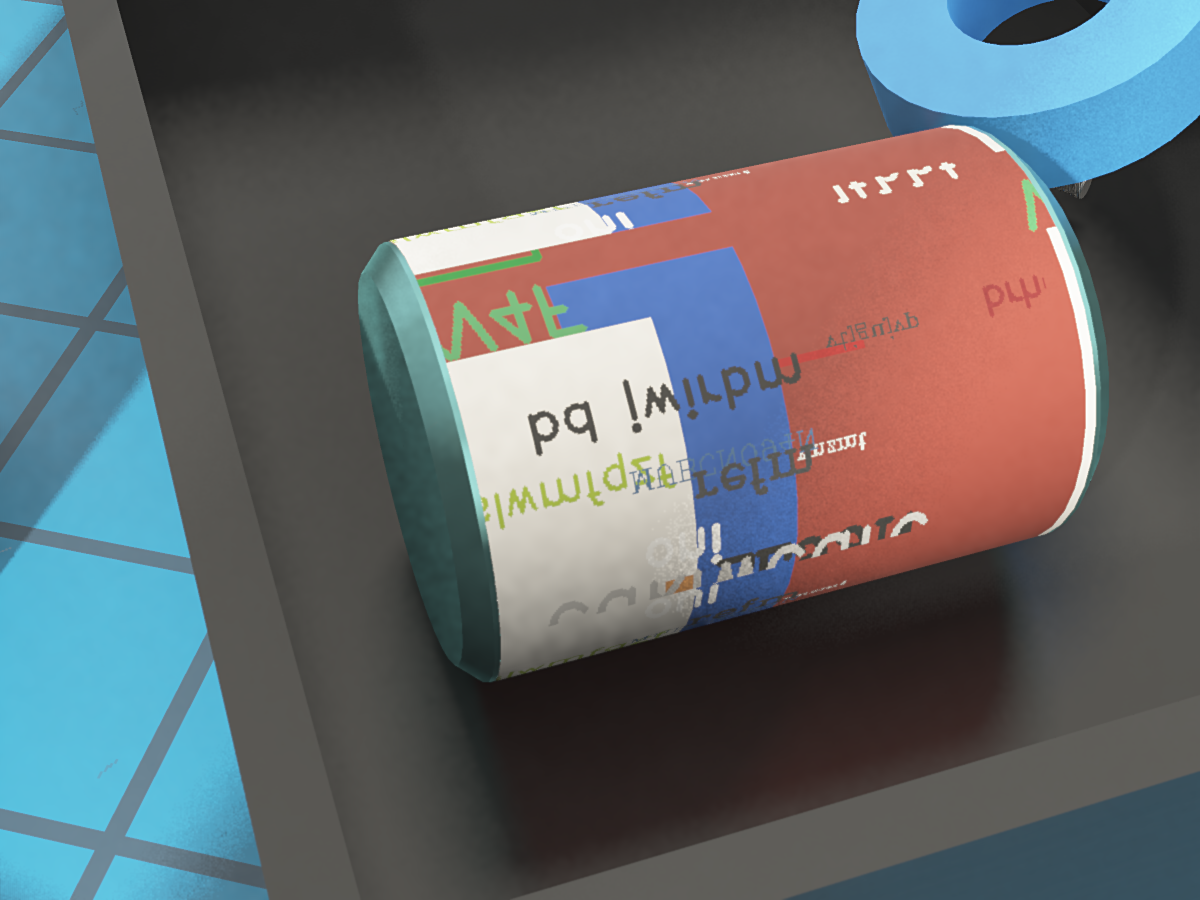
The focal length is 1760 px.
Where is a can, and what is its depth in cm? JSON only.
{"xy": [730, 392], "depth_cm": 26.4}
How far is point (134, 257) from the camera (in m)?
0.273
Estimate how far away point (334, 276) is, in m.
0.382
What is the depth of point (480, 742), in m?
0.296
